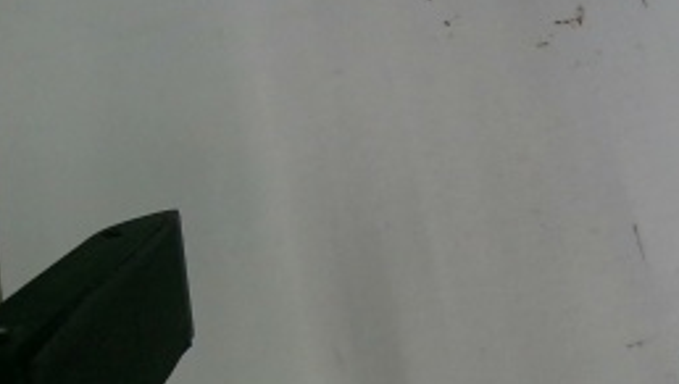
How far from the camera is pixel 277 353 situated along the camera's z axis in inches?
8.37

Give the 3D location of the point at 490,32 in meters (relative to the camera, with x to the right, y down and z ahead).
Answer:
(0.064, -0.067, 0.236)

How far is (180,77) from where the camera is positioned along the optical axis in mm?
237

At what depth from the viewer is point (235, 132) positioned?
0.231 metres

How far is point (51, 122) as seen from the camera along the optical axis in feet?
0.772

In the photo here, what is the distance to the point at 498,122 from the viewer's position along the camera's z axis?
228mm

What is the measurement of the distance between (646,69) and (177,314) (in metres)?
0.219

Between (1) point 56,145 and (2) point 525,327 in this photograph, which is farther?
(1) point 56,145

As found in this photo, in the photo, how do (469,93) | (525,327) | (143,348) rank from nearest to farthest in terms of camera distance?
1. (143,348)
2. (525,327)
3. (469,93)

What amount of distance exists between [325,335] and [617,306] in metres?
0.113

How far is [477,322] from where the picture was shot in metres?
0.212

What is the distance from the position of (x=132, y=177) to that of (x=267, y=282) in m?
0.066

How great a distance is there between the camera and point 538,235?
0.217m

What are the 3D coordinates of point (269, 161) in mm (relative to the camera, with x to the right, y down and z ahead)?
(-26, -12, 228)

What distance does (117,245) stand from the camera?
85 millimetres

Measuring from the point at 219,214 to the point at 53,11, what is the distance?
10.9 centimetres

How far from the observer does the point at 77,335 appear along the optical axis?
6.9 cm

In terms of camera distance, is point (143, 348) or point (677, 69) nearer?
point (143, 348)

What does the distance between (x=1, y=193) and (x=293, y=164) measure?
0.110 meters

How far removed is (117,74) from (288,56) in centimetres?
6.8

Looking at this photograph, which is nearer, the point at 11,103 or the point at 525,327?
the point at 525,327

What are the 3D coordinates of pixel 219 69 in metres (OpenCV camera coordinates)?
(-0.047, -0.049, 0.237)

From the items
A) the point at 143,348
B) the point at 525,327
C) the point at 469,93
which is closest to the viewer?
the point at 143,348
